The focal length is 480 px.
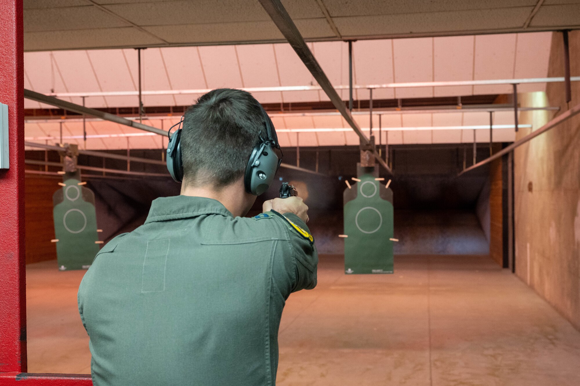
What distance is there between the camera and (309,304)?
6.88m

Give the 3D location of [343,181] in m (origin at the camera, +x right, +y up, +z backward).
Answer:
(1.71, 0.35, -15.46)

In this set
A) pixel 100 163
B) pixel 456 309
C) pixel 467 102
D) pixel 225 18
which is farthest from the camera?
pixel 100 163

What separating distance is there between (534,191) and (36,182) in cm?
1127

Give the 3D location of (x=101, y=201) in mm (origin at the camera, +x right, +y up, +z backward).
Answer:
(-5909, -264, -15141)

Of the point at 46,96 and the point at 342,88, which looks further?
the point at 342,88

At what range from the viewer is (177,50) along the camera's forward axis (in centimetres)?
690

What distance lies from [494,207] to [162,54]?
820 centimetres

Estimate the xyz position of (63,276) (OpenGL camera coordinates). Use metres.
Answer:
(-4.60, -1.69, -9.80)

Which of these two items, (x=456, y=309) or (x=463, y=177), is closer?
(x=456, y=309)

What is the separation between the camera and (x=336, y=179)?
15344 mm

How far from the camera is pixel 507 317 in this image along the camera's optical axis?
598cm

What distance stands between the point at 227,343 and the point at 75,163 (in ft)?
26.0

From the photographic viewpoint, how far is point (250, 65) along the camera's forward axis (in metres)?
6.90

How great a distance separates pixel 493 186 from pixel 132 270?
11.5 m

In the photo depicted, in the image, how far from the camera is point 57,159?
12.7 m

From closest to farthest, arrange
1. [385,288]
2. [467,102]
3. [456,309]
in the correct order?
1. [456,309]
2. [385,288]
3. [467,102]

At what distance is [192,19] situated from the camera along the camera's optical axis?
2818 millimetres

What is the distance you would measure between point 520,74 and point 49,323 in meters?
6.67

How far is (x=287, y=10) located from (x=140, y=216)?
1526cm

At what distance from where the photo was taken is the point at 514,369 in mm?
4145

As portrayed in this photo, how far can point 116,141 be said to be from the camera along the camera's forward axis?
10.9m

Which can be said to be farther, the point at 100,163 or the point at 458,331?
the point at 100,163
